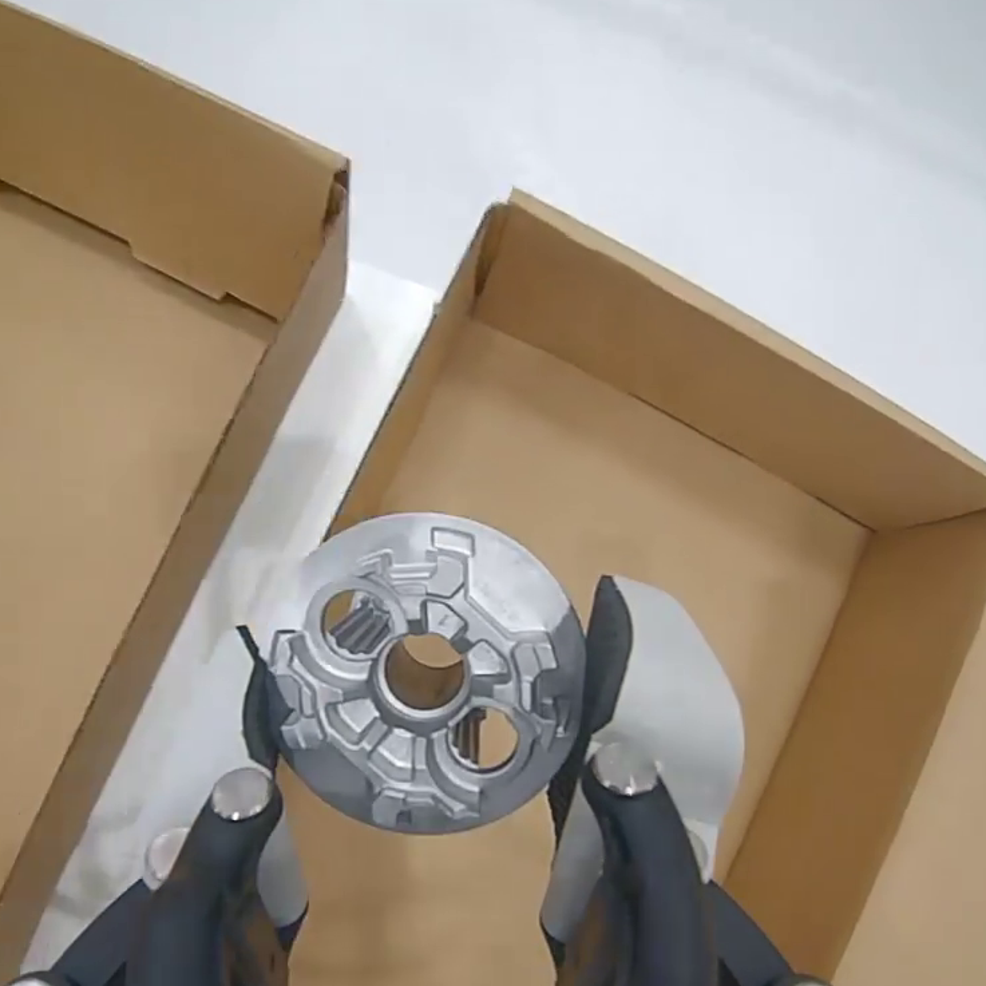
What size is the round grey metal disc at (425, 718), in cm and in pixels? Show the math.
Actual span: about 5.6 cm
Edge pixels: (425, 514), (425, 831)
Span in pixels = 831 - 514 = 317 px
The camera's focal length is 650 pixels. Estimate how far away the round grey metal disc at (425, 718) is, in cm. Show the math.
Depth = focal length * actual span / span in pixels = 650 * 5.6 / 317 = 11.5 cm
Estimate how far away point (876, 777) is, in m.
0.247
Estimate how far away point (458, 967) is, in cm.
26.9
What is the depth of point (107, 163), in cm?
21.8
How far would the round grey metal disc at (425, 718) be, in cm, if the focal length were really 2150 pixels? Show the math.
Depth = focal length * actual span / span in pixels = 2150 * 5.6 / 317 = 38.0 cm
